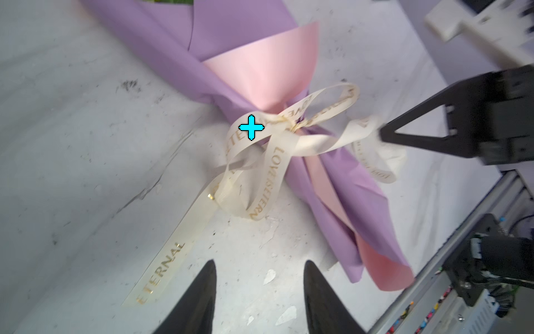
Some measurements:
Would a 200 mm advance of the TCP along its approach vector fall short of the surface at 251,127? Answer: No
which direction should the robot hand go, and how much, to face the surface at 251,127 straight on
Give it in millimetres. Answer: Left by 8 mm / up by 38 mm
